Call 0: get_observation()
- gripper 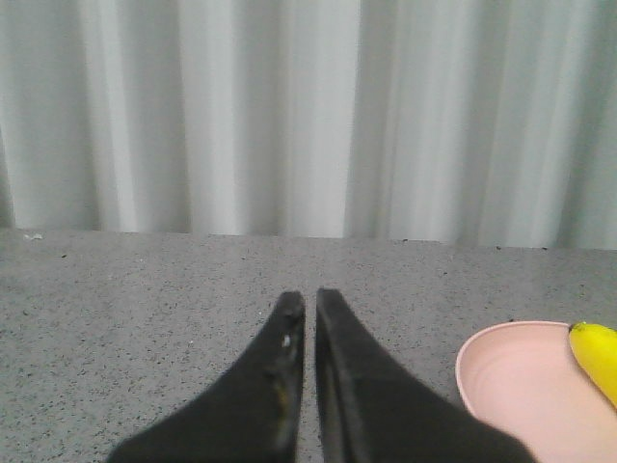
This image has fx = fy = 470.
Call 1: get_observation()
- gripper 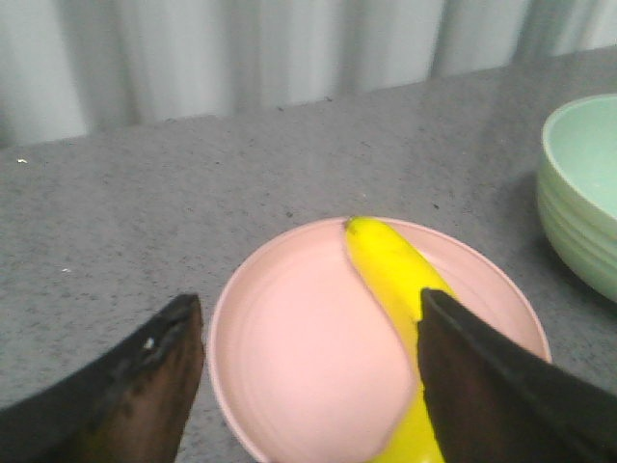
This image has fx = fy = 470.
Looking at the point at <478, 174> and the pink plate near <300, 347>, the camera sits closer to the pink plate near <300, 347>.
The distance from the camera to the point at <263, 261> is 338mm.
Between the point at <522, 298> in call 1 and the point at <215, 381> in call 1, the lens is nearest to the point at <215, 381> in call 1.
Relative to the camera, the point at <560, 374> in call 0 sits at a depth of 399mm.
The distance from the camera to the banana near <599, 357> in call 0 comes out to 372mm.
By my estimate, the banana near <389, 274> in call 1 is 304mm from the camera.
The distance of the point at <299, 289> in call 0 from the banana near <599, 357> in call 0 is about 289mm.
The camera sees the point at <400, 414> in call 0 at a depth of 62mm.
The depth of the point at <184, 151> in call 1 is 484mm.
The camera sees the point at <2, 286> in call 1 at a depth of 343mm.
